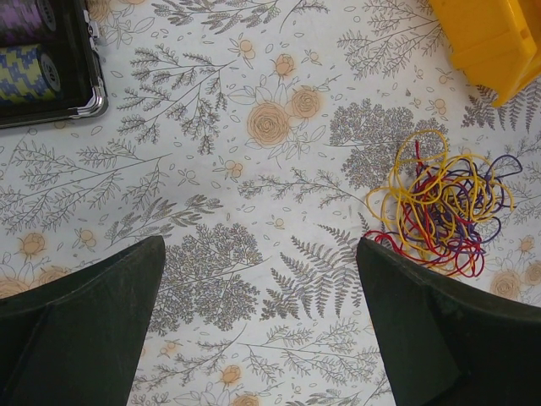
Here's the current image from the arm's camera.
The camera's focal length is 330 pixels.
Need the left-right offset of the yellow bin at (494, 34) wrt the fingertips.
0.193 meters to the right

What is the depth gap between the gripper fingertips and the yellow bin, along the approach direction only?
About 0.204 meters

